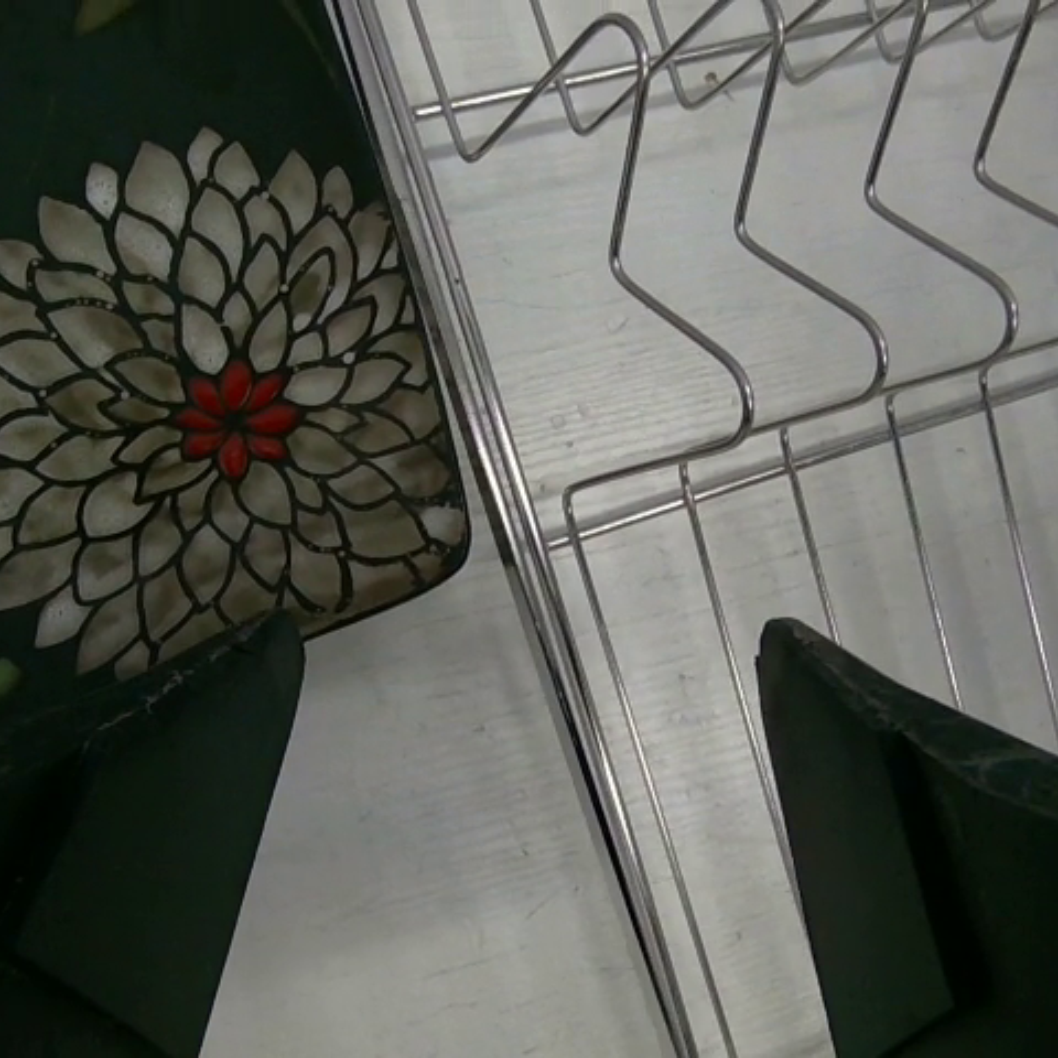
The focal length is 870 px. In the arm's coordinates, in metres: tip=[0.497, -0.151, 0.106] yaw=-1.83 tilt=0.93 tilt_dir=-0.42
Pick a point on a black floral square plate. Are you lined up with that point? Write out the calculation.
Black floral square plate: at (155, 419)
Going straight down, the gripper lands at: (467, 606)
Error right in the image ≈ -0.079 m
Error up in the image ≈ 0.047 m
Image right, in the arm's axes = (cos(yaw), sin(yaw)) = (cos(-1.83), sin(-1.83)) = (-0.256, -0.967)
Image up, in the arm's axes = (-sin(yaw), cos(yaw)) = (0.967, -0.256)
Move = error right × image right + error up × image up = -0.079 × (-0.256, -0.967) + 0.047 × (0.967, -0.256) = (0.066, 0.064) m
New position = tip + move = (0.497, -0.151) + (0.066, 0.064) = (0.563, -0.087) m
Length of the move = √(0.066² + 0.064²) = 0.092 m
Lined up (within 0.02 m)? 0.092 ≥ 0.02, so no
